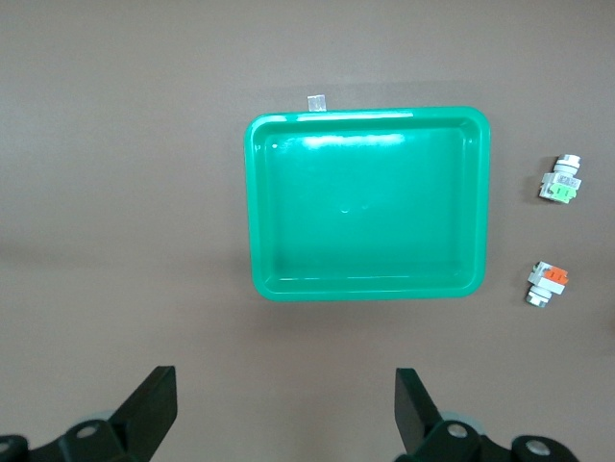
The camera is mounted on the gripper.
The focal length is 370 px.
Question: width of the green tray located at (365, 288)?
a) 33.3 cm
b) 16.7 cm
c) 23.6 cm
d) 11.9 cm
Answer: a) 33.3 cm

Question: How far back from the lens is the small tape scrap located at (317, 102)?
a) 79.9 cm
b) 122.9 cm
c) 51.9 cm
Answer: c) 51.9 cm

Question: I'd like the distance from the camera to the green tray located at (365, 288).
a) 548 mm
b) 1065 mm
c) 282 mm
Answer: a) 548 mm

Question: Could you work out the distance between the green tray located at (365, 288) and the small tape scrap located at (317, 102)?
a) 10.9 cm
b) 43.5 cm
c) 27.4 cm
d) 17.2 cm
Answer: c) 27.4 cm

